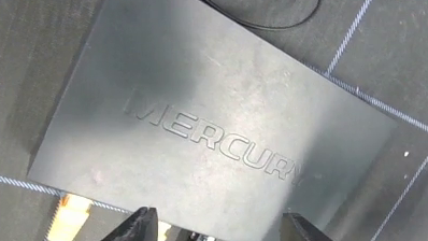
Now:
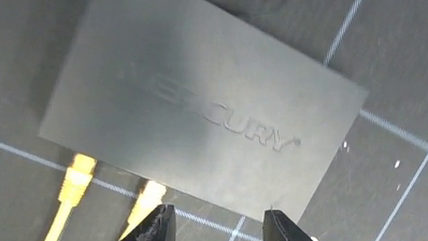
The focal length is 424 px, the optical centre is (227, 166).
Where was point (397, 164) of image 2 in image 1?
[406, 153]
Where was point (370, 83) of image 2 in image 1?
[387, 69]
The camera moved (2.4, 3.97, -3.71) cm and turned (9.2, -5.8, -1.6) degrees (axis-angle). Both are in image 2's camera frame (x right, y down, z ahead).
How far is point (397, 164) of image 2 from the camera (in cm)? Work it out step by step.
Same point in image 1: (406, 153)
Lens distortion: small
Without the rotation = (406, 153) rotated by (-9.2, 5.8, 1.6) degrees = (460, 228)
Shift in y = 228 - 164 = 64 px
Pixels from centre = 228 - 166 = 62 px
Depth = (focal length * move down - pixels from centre * move ahead) / shift = (424 * 3.97 - 62 * (-3.71)) / 64 = (1683.28 - (-230.02)) / 64 = 1913.3 / 64 = 29.9 cm
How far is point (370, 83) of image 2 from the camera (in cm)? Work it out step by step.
Same point in image 1: (387, 69)
Lens distortion: small
Without the rotation = (387, 69) rotated by (-9.2, 5.8, 1.6) degrees = (436, 141)
Shift in x = 436 - 370 = 66 px
Pixels from centre = 436 - 227 = 209 px
Depth = (focal length * move right - pixels from centre * move ahead) / shift = (424 * 2.4 - 209 * (-3.71)) / 66 = (1017.6 - (-775.39)) / 66 = 1792.99 / 66 = 27.2 cm
